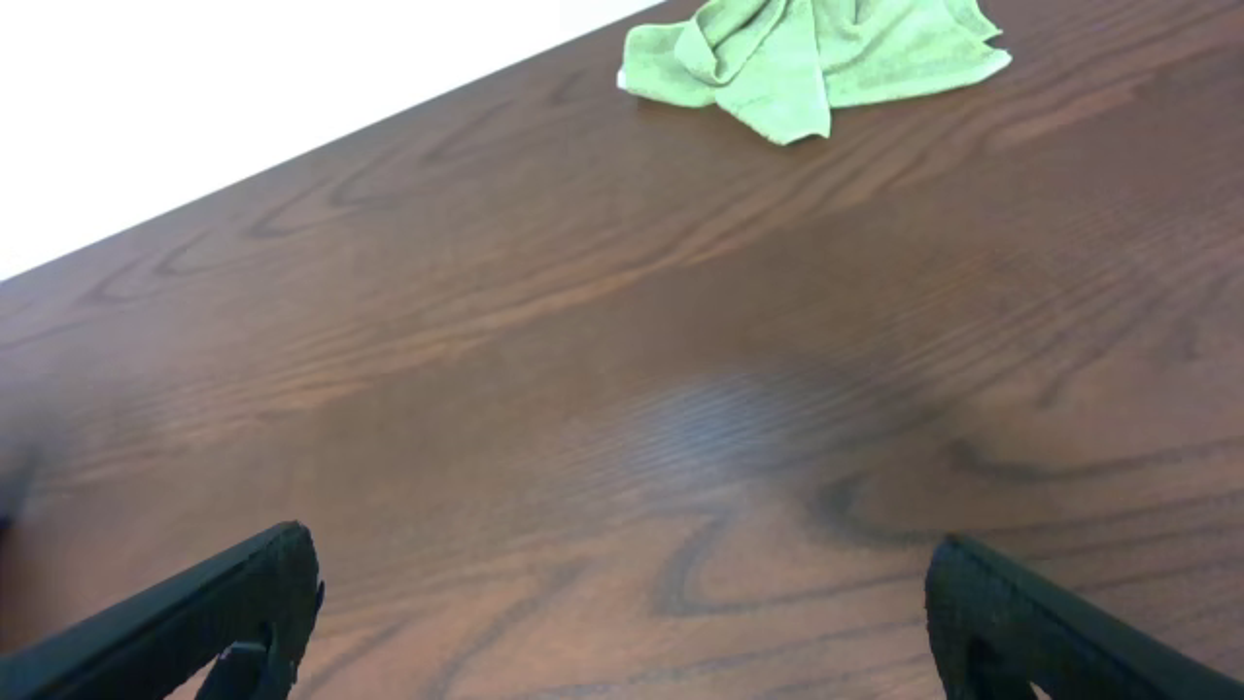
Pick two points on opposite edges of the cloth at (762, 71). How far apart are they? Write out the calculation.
Actual span ≈ 29.0 cm
Edges: (622, 71), (998, 71)
Apparent span = 998 − 622 = 376 px
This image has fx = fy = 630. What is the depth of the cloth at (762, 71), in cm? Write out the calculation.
Distance = focal length × actual span / apparent span = 630 × 29.0 / 376 = 48.6 cm
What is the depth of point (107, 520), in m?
0.477
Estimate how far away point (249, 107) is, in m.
0.658
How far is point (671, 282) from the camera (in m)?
0.444
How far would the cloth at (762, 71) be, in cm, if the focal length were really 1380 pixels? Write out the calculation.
Distance = focal length × actual span / apparent span = 1380 × 29.0 / 376 = 106.4 cm
